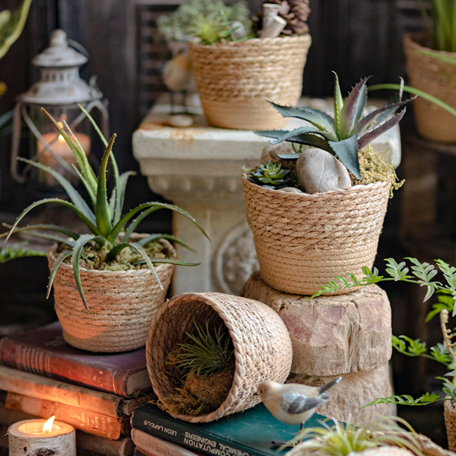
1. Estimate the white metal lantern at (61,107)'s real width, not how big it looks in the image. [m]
0.15 m
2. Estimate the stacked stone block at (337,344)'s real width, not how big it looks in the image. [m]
0.16 m
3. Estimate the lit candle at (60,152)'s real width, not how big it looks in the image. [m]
0.08 m
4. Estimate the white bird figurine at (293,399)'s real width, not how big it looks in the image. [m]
0.05 m
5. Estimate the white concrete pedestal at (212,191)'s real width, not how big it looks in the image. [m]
0.37 m
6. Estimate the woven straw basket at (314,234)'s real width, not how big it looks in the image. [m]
0.16 m
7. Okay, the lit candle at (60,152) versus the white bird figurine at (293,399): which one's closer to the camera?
the white bird figurine
